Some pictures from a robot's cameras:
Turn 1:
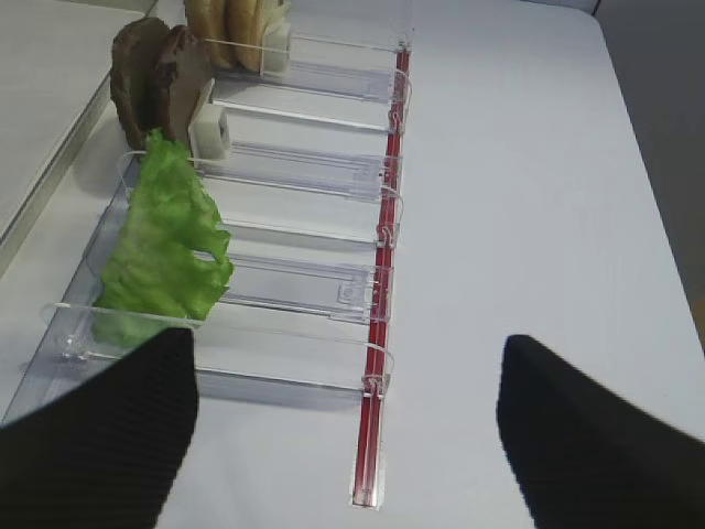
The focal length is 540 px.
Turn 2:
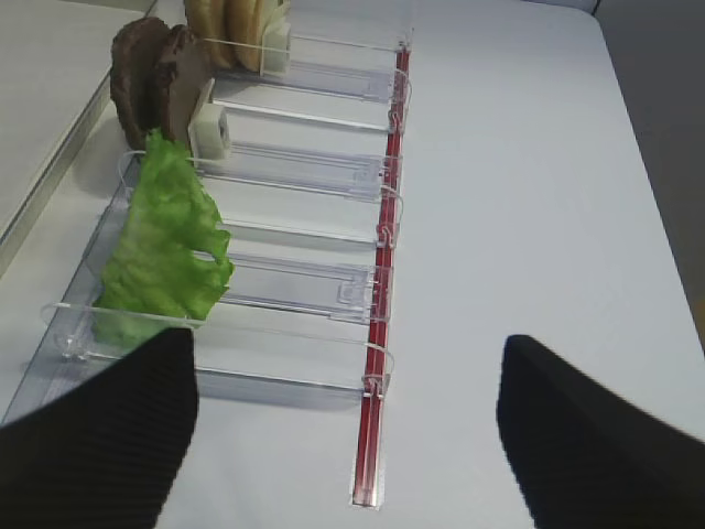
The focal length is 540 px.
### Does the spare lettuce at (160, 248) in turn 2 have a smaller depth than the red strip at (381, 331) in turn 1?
Yes

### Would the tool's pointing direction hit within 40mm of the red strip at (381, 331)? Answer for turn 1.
No

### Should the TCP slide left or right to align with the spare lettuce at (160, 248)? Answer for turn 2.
Left

